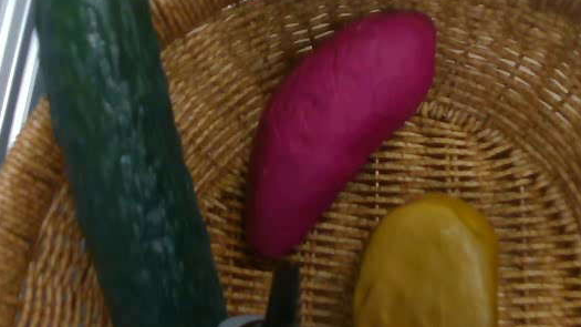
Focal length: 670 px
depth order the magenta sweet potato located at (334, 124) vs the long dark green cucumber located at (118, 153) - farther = magenta sweet potato
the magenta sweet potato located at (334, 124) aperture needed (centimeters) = 5
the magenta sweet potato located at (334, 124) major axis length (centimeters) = 10
